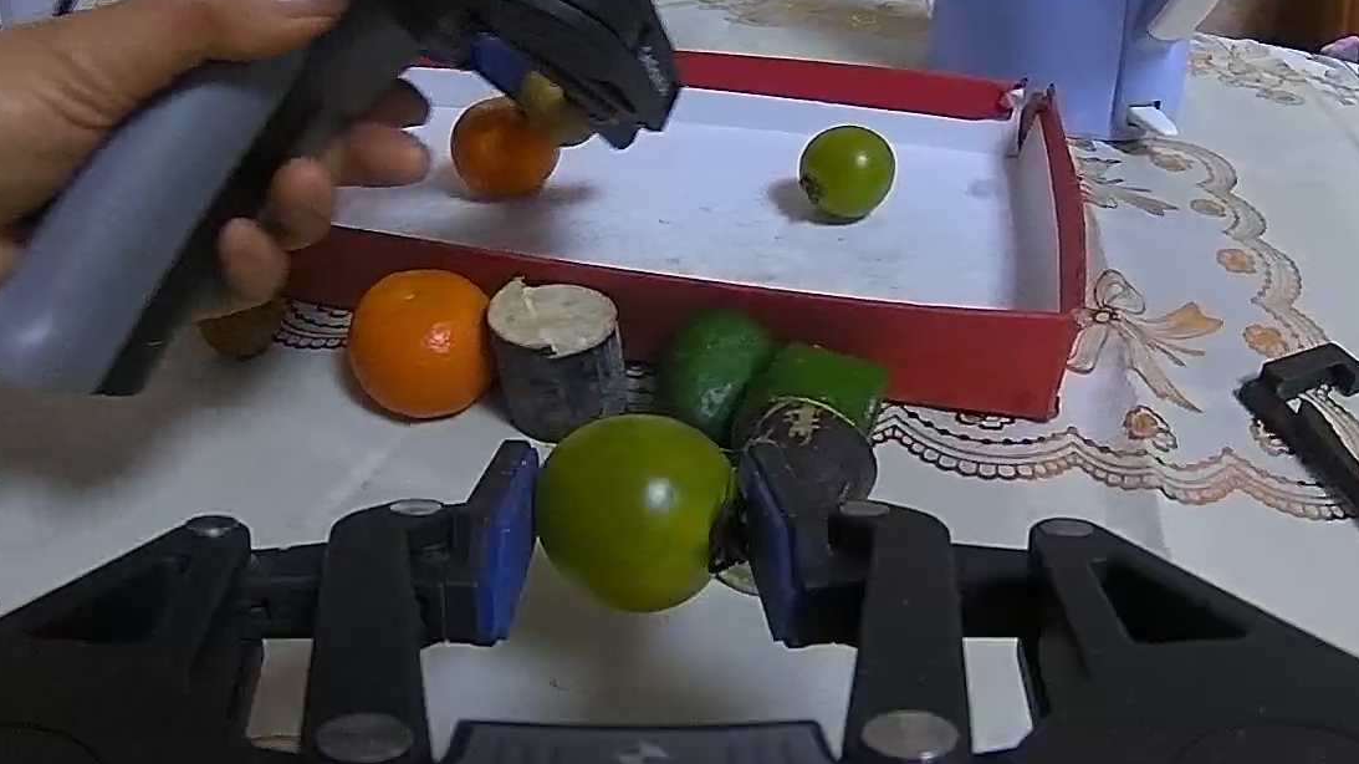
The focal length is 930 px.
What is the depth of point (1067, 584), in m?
0.07
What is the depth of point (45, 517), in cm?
21.3
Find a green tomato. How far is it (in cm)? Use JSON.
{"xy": [632, 493], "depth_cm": 12.1}
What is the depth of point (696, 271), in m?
0.31
